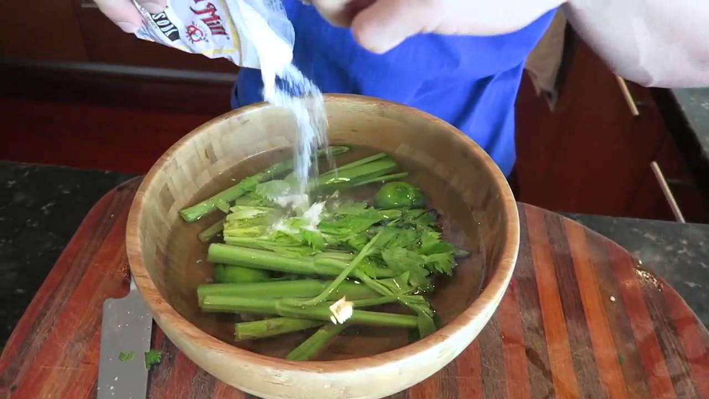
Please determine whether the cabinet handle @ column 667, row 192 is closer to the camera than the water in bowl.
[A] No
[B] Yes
[A] No
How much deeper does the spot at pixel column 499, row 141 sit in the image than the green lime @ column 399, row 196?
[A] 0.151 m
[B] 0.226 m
[B] 0.226 m
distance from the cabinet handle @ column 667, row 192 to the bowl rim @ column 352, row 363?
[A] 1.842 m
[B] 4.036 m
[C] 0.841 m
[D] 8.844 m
[C] 0.841 m
